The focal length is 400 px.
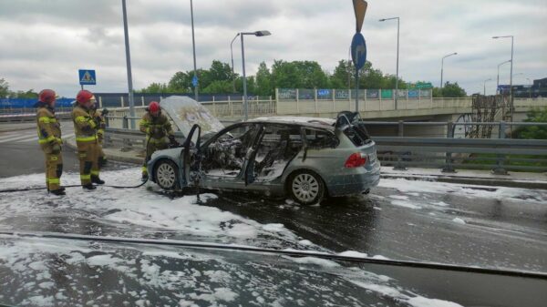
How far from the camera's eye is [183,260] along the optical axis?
3.99 meters

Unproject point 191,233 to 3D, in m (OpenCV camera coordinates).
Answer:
(-0.96, 0.95, 4.79)

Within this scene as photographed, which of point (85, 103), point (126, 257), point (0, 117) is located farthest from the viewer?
point (0, 117)

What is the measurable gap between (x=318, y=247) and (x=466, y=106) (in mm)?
46398

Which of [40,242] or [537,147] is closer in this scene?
[40,242]

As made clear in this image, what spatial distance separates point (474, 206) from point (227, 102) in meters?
19.3

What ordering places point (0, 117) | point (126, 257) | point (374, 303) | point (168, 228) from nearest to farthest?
point (374, 303)
point (126, 257)
point (168, 228)
point (0, 117)

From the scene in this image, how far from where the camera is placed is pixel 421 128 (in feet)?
112

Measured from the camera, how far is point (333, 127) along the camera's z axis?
6059mm

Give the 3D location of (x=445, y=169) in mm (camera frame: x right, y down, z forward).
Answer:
(3654, 349, 8609)

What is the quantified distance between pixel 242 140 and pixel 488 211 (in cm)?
394

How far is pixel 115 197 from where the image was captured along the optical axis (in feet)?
21.7

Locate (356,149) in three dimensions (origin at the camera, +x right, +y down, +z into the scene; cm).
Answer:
(119, -5, 583)

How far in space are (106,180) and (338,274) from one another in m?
5.98

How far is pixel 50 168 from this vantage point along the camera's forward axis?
21.7ft

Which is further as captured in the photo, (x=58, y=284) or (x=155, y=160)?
(x=155, y=160)

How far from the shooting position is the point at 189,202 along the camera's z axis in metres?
6.21

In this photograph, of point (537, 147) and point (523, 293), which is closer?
point (523, 293)

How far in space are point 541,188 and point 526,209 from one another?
5.73ft

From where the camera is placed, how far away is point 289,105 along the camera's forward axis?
26.4 meters

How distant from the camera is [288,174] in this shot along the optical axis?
6.12m

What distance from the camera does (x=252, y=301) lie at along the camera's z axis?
3.20m

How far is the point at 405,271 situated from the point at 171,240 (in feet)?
8.11
